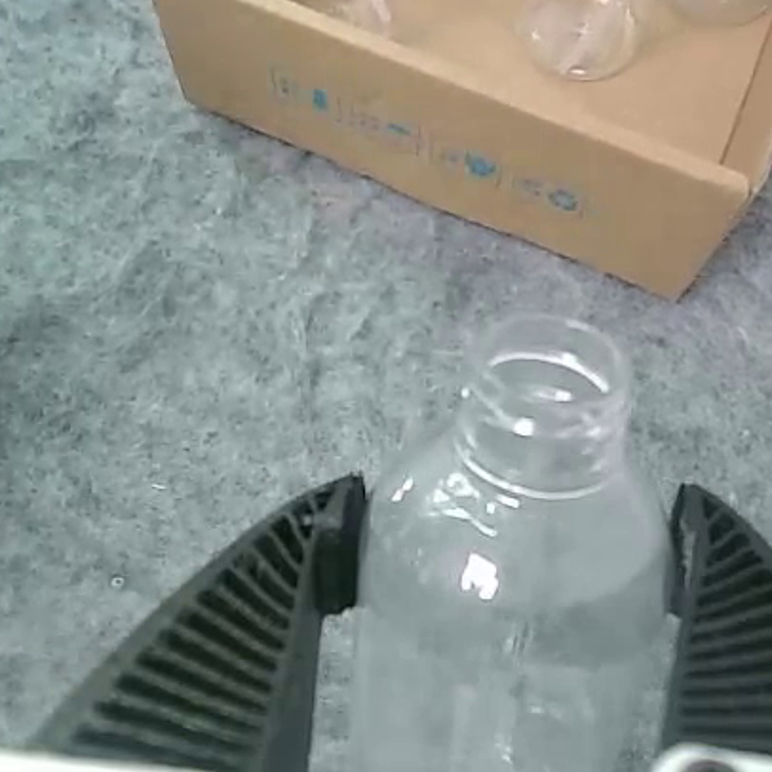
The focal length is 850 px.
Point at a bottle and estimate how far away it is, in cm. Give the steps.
Position in the image: (510, 615)
Edge pixels: (363, 561), (665, 582)
Size in pixels = √((665 - 363)² + (582 - 561)²) = 303 px
Real size ≈ 4.6 cm
Distance = focal length × real size / size in pixels = 850 × 4.6 / 303 = 12.9 cm
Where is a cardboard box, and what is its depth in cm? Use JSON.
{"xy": [628, 173], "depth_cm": 19.8}
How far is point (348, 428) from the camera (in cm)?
21.7
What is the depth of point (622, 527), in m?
0.132
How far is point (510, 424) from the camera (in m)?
0.132
